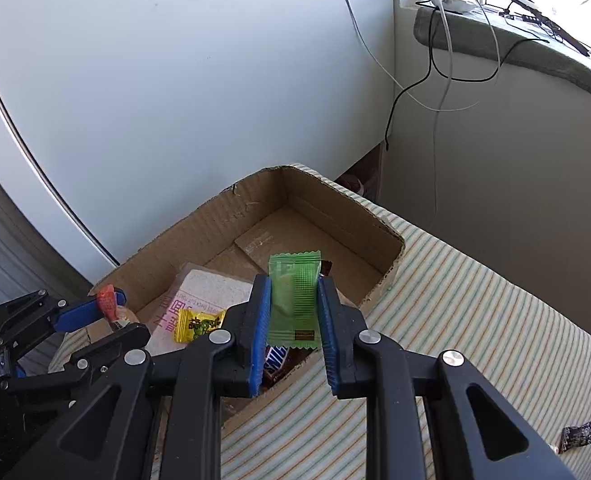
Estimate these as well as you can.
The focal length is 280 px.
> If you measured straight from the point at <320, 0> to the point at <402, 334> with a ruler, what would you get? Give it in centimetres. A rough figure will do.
Just about 42 centimetres.
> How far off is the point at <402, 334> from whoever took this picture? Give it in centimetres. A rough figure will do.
Maybe 22 centimetres.
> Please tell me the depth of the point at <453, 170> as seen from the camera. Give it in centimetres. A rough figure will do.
51 centimetres.
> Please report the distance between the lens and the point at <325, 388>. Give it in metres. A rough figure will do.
Somewhere near 0.21 metres.
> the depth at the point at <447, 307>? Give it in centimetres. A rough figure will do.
It's roughly 23 centimetres from the lens.
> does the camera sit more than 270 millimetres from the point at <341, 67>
yes
